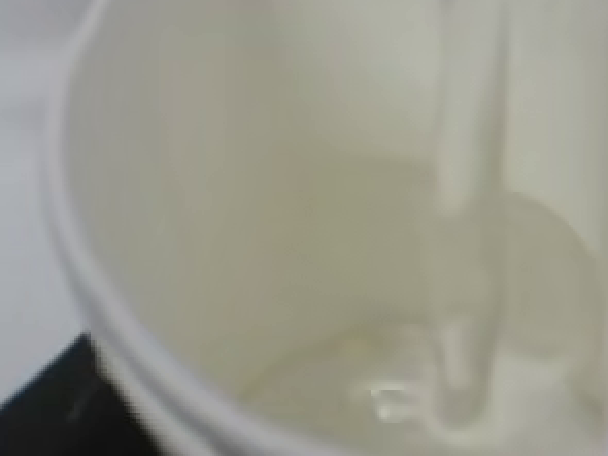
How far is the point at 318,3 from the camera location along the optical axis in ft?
0.413

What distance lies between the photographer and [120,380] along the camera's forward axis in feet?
0.317

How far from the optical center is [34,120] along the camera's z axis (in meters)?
0.287

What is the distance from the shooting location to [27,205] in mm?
267

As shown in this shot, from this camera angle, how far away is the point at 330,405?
6.48 inches

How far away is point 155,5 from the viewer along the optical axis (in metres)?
0.117

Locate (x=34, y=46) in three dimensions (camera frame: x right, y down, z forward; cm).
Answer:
(-8.0, -5.4, 30.8)

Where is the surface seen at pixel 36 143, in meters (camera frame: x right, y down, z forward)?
(-0.072, -0.023, 0.281)

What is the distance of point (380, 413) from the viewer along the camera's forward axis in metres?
0.164

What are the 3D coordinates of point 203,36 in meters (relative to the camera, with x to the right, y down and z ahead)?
(-0.012, -0.023, 0.122)

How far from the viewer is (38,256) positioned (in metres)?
0.255

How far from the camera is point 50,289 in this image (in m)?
0.248
